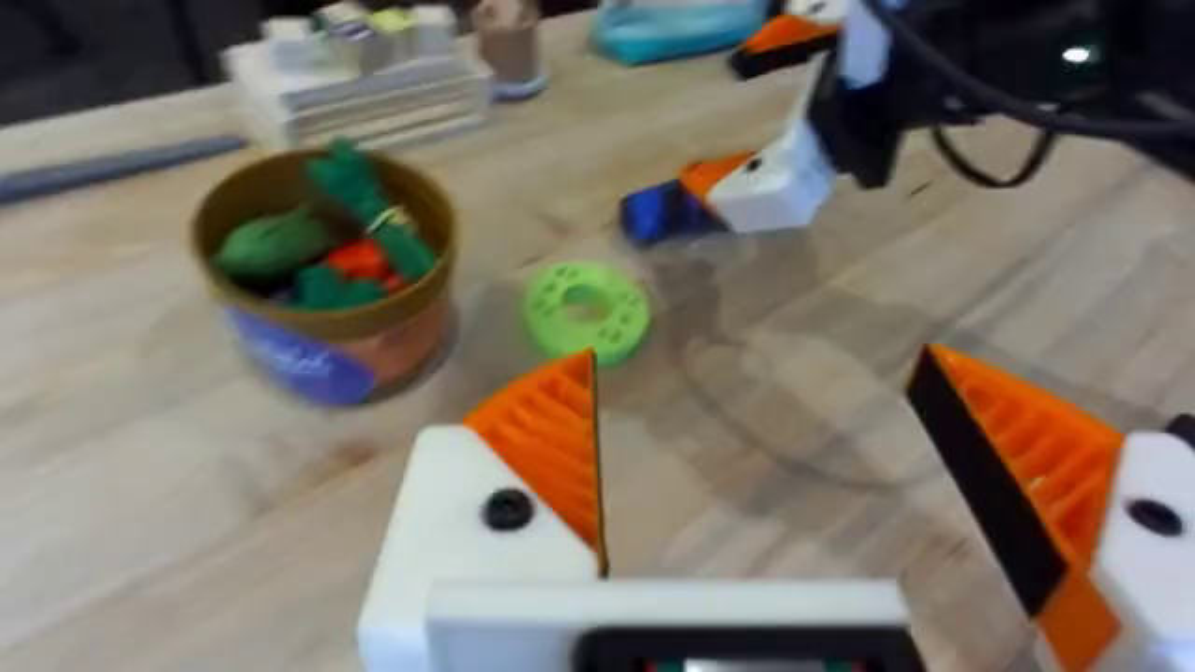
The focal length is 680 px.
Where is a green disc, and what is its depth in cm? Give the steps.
Pixel: (587, 310)
Endpoints: (522, 302), (648, 322)
Size in the image = √((648 − 522)² + (322 − 302)²) = 128 px
Actual size ≈ 8.7 cm
Depth = focal length × actual size / size in the image = 680 × 8.7 / 128 = 46.2 cm
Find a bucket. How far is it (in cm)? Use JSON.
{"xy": [342, 355], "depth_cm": 36.3}
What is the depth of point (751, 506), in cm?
41.6
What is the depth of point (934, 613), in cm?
39.4
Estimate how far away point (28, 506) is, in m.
0.348
